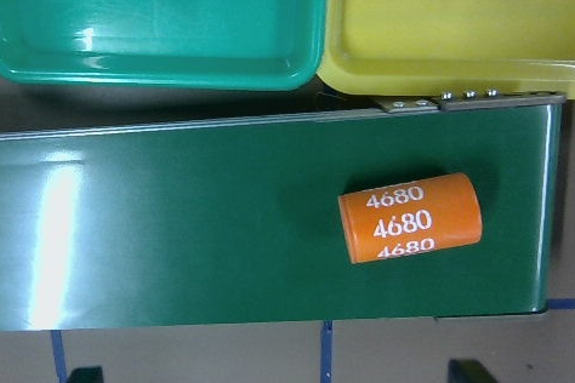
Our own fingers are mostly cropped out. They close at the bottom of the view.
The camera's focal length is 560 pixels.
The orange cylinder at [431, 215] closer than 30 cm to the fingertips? yep
